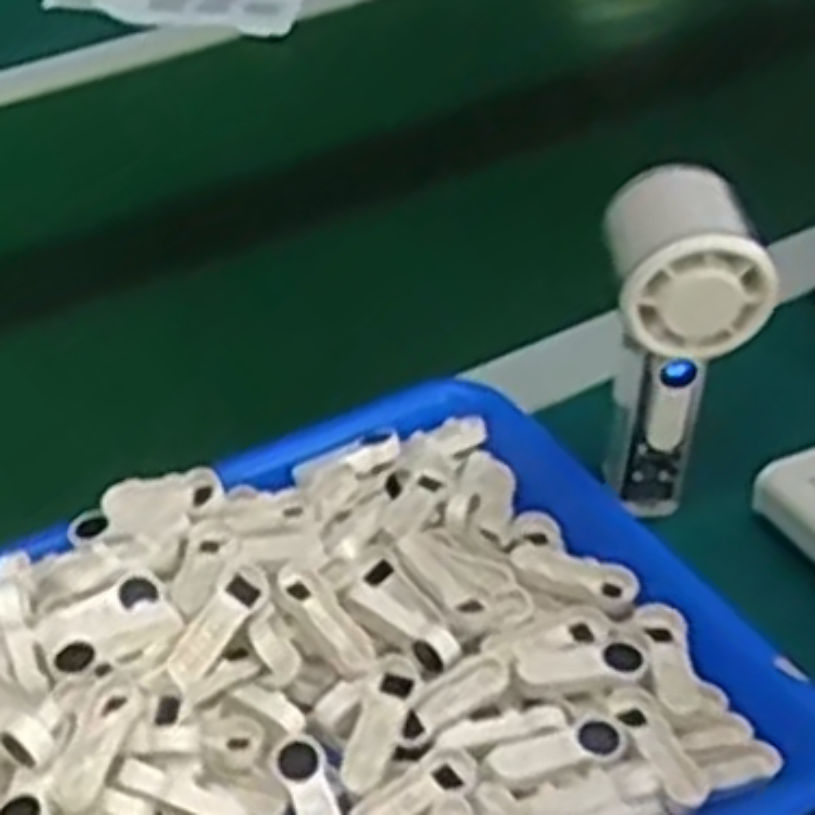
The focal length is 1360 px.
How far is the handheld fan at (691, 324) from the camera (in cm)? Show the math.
Opposite edges: (669, 163), (671, 515)
True size ≈ 14.6 cm
Size in the image = √((671 - 669)² + (515 - 163)²) = 352 px
Depth = focal length × true size / size in the image = 1360 × 14.6 / 352 = 56.4 cm
